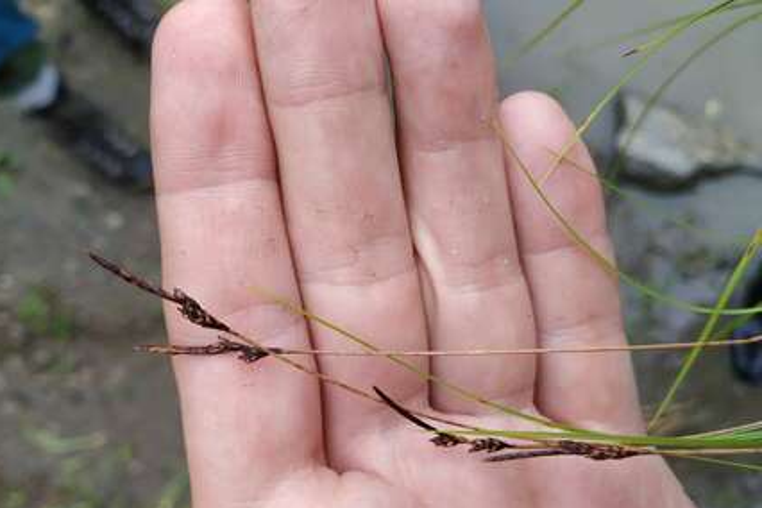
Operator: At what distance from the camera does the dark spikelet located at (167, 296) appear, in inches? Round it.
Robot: 9 inches.
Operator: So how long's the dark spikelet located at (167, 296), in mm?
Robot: 34 millimetres.
